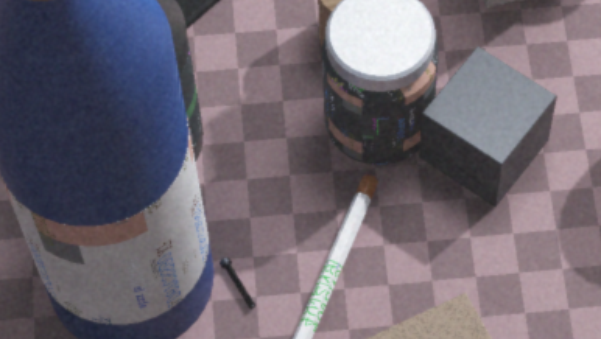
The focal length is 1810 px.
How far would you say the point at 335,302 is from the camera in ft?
3.151

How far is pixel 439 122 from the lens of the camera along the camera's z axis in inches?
37.39

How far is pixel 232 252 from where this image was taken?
0.976 meters

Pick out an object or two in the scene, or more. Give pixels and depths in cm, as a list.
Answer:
- bottle (91, 139): 74.4 cm
- jar (379, 75): 91.2 cm
- cube (486, 126): 94.8 cm

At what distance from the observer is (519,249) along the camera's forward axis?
0.971 meters

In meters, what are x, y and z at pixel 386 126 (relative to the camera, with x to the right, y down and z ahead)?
(0.045, -0.022, 0.952)

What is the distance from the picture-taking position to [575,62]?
1.023m

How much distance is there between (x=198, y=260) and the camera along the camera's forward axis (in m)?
0.912

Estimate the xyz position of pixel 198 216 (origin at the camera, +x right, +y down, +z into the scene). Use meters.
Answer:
(-0.050, 0.023, 0.887)

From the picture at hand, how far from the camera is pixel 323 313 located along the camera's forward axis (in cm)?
95.8

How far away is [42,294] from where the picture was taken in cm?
96.8
